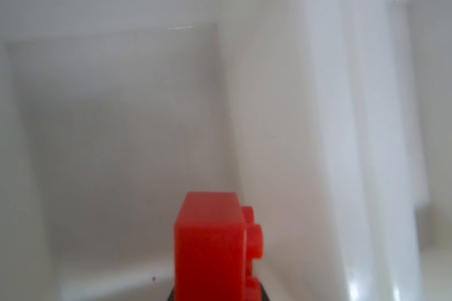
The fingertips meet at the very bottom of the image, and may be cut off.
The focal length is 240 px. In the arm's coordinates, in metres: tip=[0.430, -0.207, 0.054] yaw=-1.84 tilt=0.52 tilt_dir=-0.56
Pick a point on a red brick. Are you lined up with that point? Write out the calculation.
Red brick: at (209, 267)
Spot straight below the gripper: (219, 298)
Offset right in the image: about -0.007 m
Offset up in the image: about 0.023 m
Image right, in the arm's axes = (cos(yaw), sin(yaw)) = (cos(-1.84), sin(-1.84)) = (-0.266, -0.964)
Image up, in the arm's axes = (-sin(yaw), cos(yaw)) = (0.964, -0.266)
Move = offset right * image right + offset up * image up = -0.007 * (-0.266, -0.964) + 0.023 * (0.964, -0.266) = (0.024, 0.001) m
Target = tip + move = (0.430, -0.207) + (0.024, 0.001) = (0.454, -0.206) m
Distance to move = sqrt(0.024^2 + 0.001^2) = 0.024 m
Lined up (within 0.02 m)? 0.024 >= 0.02, so no
